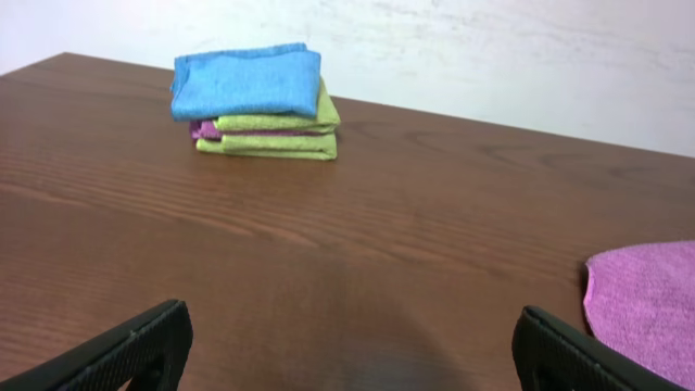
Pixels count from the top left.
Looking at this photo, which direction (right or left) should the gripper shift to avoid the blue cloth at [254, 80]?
Right
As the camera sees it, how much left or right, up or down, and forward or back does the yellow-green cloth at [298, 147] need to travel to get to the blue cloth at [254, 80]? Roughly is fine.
Left by 5 cm; up by 7 cm; back by 2 cm
